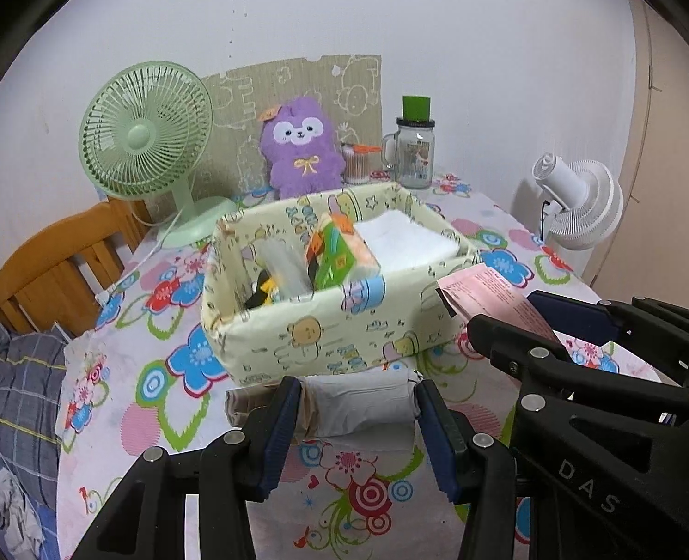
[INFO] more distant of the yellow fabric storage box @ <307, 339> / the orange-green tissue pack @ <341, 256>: the orange-green tissue pack
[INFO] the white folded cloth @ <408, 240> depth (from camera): 22.3 cm
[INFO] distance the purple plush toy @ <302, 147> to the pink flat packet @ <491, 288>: 42.9 cm
